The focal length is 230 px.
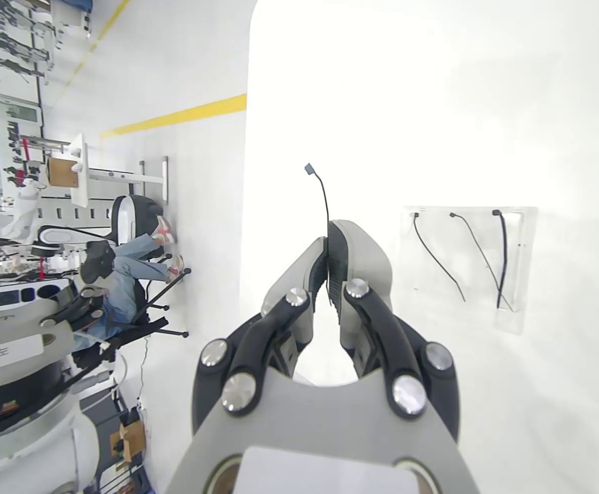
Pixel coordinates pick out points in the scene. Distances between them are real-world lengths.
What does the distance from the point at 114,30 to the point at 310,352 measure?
4.647 metres

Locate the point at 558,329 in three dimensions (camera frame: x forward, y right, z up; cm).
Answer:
(15.5, 20.3, -6.5)

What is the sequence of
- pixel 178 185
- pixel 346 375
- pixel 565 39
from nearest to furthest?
pixel 565 39
pixel 346 375
pixel 178 185

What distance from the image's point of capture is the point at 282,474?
1.80 inches

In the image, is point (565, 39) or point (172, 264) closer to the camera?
point (565, 39)

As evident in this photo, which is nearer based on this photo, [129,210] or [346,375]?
[346,375]

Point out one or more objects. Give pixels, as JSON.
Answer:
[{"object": "thin black zip tie", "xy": [324, 196]}, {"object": "clear tray", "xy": [524, 287]}]

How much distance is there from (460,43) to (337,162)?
15.8 centimetres

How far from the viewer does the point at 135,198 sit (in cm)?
242.5

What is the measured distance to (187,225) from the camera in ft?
7.346

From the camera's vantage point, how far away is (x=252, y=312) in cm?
43.8

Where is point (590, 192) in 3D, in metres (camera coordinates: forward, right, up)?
(0.133, 0.209, 0.039)

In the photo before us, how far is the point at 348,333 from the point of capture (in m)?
0.089

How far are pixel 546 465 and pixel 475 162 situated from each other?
0.262m

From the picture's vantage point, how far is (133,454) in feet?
10.297

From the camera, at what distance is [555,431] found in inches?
6.41

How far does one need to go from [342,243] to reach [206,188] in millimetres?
2035

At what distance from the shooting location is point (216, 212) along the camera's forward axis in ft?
6.082
